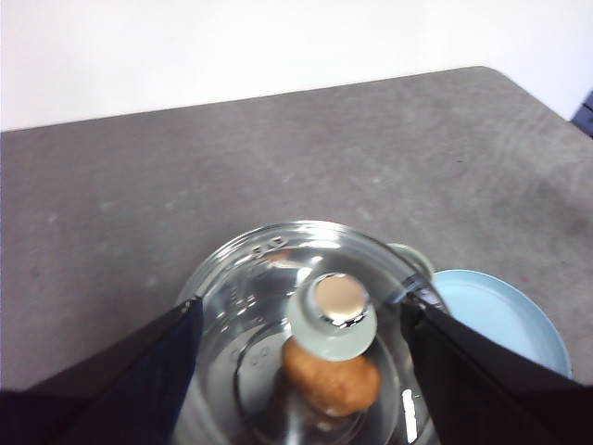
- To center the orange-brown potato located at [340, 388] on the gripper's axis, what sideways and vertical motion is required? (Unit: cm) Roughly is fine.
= right 3, down 18
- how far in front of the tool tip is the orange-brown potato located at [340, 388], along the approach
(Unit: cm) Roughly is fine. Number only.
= 16
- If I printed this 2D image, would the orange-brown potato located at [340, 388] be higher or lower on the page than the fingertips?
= lower
